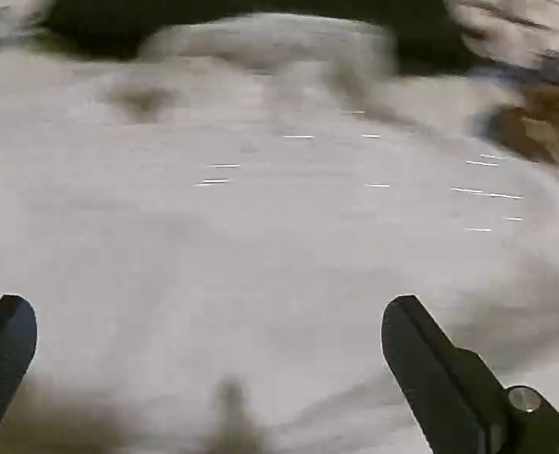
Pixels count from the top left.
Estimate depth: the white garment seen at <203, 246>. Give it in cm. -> 27.4 centimeters
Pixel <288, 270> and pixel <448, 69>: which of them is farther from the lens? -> pixel <448, 69>
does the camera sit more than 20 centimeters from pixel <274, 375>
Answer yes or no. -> yes
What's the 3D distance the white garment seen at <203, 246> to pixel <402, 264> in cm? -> 11.8 centimeters
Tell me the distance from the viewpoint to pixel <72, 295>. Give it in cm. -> 25.5 centimeters
